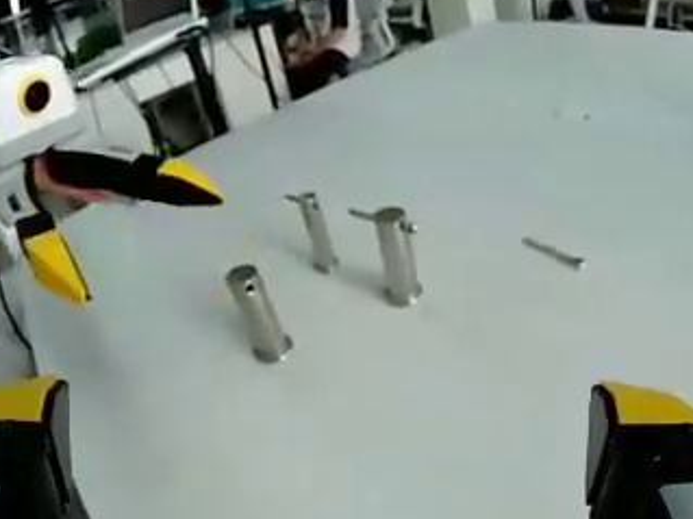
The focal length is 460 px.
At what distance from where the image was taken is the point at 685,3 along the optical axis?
2929mm

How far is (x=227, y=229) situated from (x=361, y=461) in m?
0.287

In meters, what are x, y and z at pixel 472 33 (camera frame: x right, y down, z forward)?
(0.310, -0.523, 0.972)

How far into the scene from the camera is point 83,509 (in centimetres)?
20.4

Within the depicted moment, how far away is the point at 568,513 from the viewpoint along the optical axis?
165 millimetres

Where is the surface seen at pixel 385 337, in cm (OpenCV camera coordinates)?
(2.5, 4.9, 28.4)

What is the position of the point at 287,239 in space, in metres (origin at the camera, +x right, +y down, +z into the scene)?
(-0.051, -0.017, 0.402)

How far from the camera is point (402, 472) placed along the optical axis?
0.677 ft

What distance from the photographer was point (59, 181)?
0.288 meters

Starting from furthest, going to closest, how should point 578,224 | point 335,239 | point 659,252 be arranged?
point 335,239 → point 578,224 → point 659,252

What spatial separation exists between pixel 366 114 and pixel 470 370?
0.474 meters

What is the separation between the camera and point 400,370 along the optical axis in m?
0.261

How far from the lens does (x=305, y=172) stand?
50.9cm

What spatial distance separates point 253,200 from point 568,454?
15.32 inches

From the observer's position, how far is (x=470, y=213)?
37.5 cm

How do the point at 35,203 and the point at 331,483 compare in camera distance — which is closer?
the point at 331,483

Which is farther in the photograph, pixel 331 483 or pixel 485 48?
pixel 485 48

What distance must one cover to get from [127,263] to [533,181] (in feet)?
1.298

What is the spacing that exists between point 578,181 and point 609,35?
25.47 inches

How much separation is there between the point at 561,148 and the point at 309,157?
0.956 feet

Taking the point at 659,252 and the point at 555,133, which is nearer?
the point at 659,252

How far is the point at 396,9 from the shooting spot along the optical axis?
330.0cm

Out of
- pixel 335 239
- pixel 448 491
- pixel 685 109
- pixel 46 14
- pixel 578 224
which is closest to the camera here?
pixel 448 491
